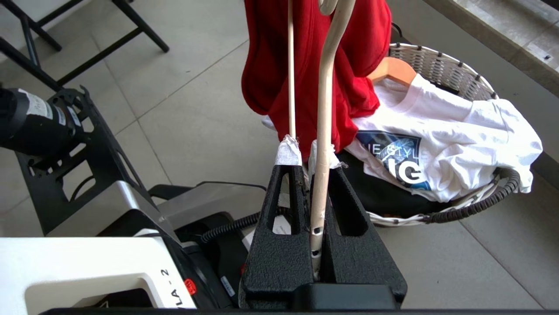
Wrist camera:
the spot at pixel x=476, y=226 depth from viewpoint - 72.2 centimeters.
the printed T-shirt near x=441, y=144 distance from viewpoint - 47.2 centimeters.
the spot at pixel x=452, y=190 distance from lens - 44.3 centimeters.
